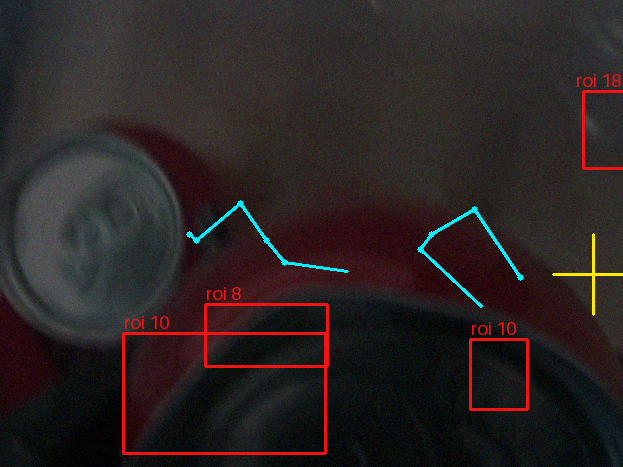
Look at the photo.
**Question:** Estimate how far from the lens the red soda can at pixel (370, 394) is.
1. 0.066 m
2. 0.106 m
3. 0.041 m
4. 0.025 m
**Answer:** 1.

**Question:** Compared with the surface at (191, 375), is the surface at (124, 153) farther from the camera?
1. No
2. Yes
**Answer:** 2.

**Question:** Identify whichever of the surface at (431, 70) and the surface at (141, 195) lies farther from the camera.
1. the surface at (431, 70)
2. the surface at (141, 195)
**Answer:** 1.

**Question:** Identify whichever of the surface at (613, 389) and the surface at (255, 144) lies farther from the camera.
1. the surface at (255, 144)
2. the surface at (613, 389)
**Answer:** 1.

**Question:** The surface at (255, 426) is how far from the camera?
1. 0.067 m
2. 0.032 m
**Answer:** 1.

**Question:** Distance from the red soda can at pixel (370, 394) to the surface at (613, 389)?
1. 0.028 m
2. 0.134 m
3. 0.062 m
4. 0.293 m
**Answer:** 1.

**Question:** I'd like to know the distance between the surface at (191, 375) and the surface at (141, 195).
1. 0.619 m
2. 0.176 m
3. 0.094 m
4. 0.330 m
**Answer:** 3.

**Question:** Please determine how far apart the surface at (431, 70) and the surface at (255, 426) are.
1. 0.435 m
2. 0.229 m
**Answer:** 2.

